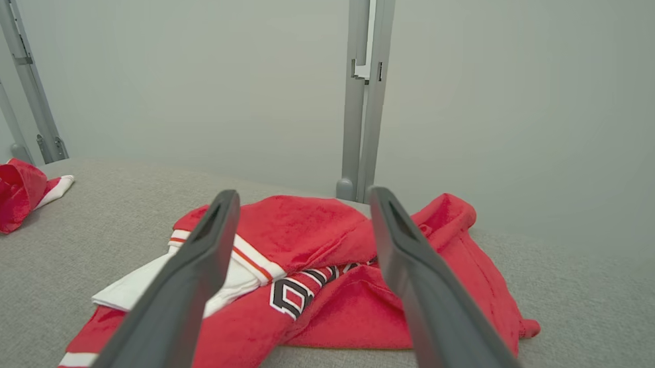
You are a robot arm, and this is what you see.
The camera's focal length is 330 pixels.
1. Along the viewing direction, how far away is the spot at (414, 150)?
roughly 67.6 cm
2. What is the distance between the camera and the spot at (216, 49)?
roughly 70.7 cm
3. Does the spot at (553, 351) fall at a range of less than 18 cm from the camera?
no
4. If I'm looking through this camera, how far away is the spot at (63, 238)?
roughly 32.4 cm
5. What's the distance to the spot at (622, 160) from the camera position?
roughly 58.4 cm
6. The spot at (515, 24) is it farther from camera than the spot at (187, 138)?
no
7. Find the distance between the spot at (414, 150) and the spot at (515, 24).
roughly 26.6 cm
